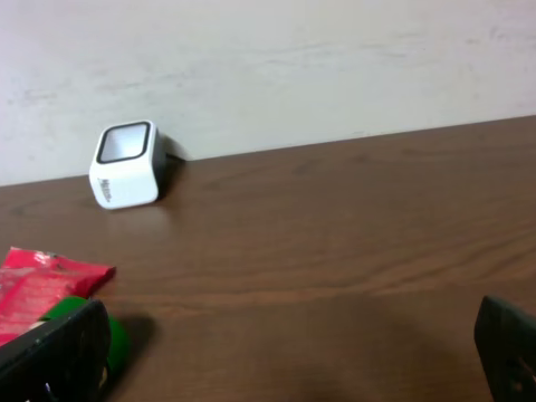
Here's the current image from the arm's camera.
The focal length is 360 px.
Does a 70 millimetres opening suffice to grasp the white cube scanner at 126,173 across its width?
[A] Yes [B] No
B
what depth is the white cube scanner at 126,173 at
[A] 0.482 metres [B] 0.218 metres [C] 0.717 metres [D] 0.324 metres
A
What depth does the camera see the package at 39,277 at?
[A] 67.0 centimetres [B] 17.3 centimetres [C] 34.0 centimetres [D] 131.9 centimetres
C
